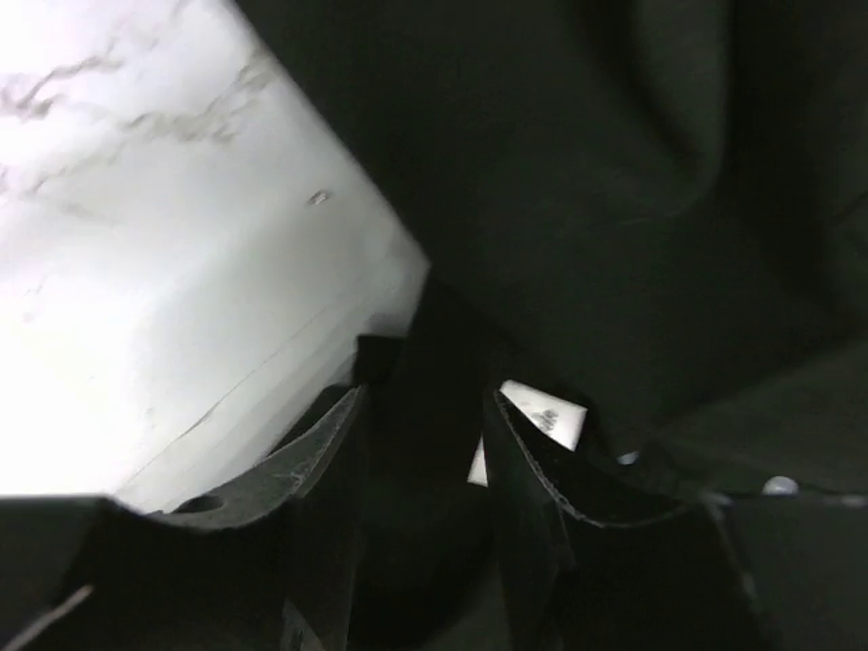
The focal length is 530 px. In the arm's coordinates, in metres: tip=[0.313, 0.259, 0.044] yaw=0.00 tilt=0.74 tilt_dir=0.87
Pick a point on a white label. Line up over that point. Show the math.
White label: pixel (545, 414)
Where the gripper would land: (404, 385)
Gap right in the picture ≈ 0.036 m
Gap up in the picture ≈ -0.009 m
Picture right, in the arm's axes = (cos(yaw), sin(yaw)) = (cos(0.00), sin(0.00)) = (1.000, 0.000)
Picture up, in the arm's axes = (-sin(yaw), cos(yaw)) = (0.000, 1.000)
Move = gap right × picture right + gap up × picture up = 0.036 × (1.000, 0.000) + (-0.009) × (0.000, 1.000) = (0.036, -0.009) m
Goal = tip + move = (0.313, 0.259) + (0.036, -0.009) = (0.349, 0.250) m
Length of the move = √(0.036² + (-0.009)²) = 0.037 m
Lined up before the move (within 0.02 m)? 0.037 ≥ 0.02, so no
